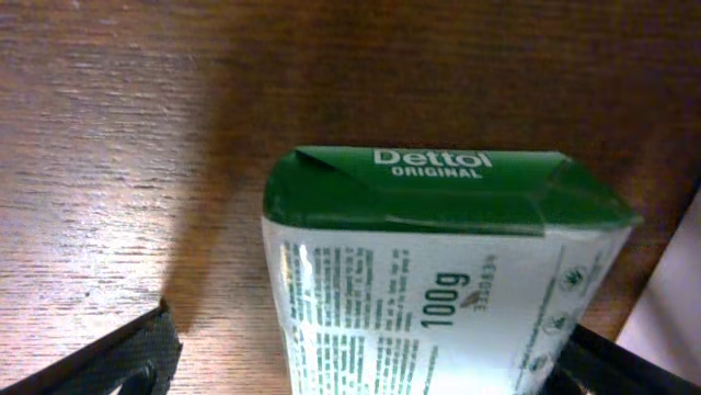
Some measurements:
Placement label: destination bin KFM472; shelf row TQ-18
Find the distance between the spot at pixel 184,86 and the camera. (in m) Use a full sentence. The distance from the camera to the spot at pixel 184,86 comes out to 0.065 m.
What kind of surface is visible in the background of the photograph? A dark brown wood-grained surface
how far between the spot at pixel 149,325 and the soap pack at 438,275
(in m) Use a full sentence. The real-world distance between the spot at pixel 149,325 and the soap pack at 438,275 is approximately 0.070 m.
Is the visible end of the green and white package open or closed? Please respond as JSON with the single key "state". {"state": "closed"}
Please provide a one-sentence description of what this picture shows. The picture shows a green and white Dettol Original package marked 100g above a dark brown wood-grained surface, with dark gripper parts visible at the lower edges and part of a pale object at the right.
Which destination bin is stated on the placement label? KFM472
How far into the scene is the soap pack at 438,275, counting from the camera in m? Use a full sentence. From the viewpoint of this photo, the soap pack at 438,275 is 0.050 m away.
